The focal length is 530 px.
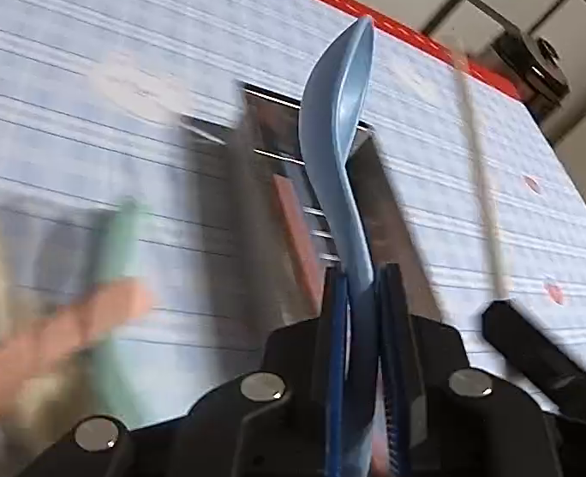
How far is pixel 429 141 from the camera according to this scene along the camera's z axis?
463mm

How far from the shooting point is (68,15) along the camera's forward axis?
0.968 feet

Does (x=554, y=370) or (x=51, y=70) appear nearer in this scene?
(x=554, y=370)

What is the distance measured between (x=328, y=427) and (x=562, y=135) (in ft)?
7.52

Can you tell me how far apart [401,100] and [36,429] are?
16.56 inches

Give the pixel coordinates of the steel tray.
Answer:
(265, 129)

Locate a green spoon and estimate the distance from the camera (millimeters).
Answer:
(122,234), 231 millimeters

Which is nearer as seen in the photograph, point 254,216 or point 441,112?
point 254,216

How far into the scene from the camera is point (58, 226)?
0.725 feet

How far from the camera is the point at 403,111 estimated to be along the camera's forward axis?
47.3 cm

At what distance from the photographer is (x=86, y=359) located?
18.2cm

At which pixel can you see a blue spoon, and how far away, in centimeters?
[337, 129], 13.1 centimeters

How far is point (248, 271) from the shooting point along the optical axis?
25.9cm

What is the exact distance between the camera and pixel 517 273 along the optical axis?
0.41 m

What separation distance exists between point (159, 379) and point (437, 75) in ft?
1.62

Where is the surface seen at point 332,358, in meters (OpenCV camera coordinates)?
(0.007, 0.022, 0.094)

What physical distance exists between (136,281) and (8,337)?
0.06 m

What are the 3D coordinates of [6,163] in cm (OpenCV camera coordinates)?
(-13.5, -3.0, 22.0)

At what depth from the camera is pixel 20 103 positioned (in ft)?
0.79

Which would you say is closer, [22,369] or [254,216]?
[22,369]
